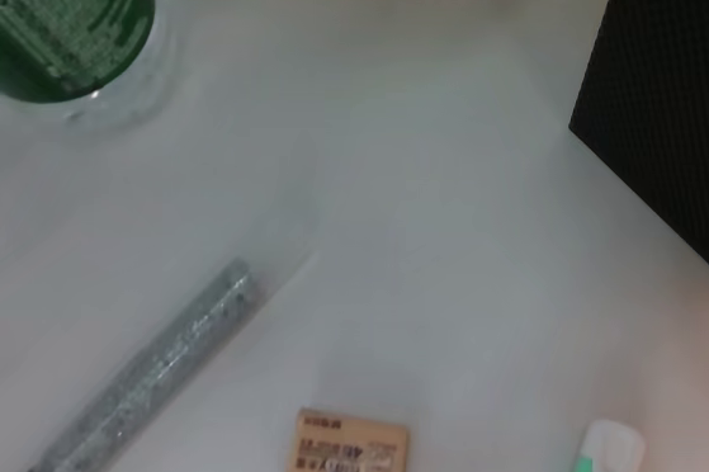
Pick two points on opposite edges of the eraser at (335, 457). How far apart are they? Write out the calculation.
Real size ≈ 3.1 cm
Endpoints: (292, 450), (405, 469)
Apparent size = sqrt((405 - 292)^2 + (469 - 450)^2) = 115 px
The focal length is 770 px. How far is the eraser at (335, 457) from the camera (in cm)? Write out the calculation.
Distance = focal length * real size / apparent size = 770 * 3.1 / 115 = 20.8 cm
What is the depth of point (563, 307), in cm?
22.9
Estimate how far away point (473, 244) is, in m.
0.237
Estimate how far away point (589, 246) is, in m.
0.234
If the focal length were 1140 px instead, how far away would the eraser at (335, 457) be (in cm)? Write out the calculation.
Distance = focal length * real size / apparent size = 1140 * 3.1 / 115 = 30.7 cm
